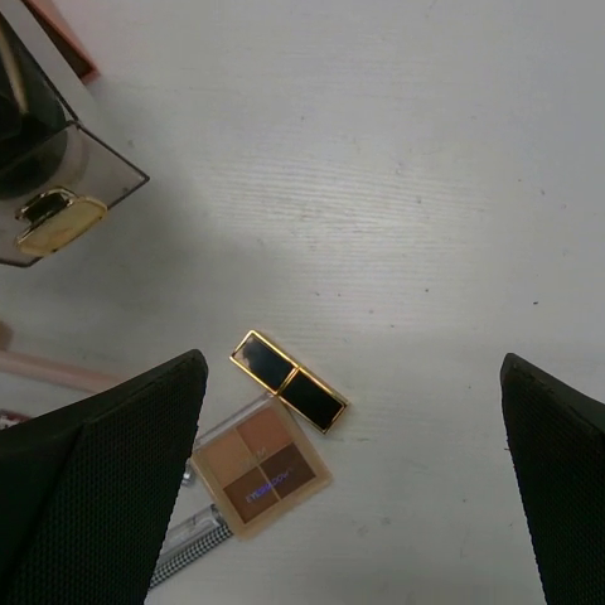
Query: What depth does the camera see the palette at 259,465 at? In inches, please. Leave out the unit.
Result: 12.0
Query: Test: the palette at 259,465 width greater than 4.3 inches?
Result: Nope.
